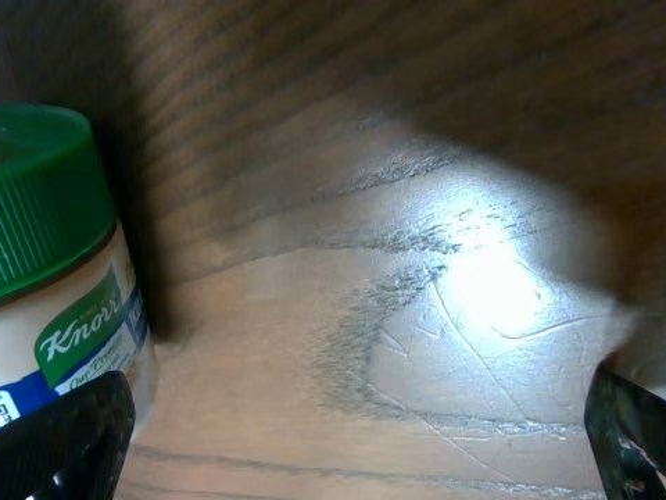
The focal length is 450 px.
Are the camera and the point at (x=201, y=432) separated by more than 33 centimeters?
Nope.
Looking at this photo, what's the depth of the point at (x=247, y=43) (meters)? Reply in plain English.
The camera is separated from the point at (x=247, y=43) by 0.089 meters.
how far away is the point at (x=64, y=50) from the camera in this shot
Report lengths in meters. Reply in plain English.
From the lens, the point at (x=64, y=50) is about 0.110 meters away.
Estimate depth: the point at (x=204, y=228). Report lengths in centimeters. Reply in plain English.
From the lens, the point at (x=204, y=228) is about 11.9 centimeters away.
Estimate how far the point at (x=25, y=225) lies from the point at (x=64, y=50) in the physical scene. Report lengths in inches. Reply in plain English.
The point at (x=64, y=50) and the point at (x=25, y=225) are 2.0 inches apart.
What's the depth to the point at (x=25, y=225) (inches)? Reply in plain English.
The point at (x=25, y=225) has a depth from the camera of 3.3 inches.
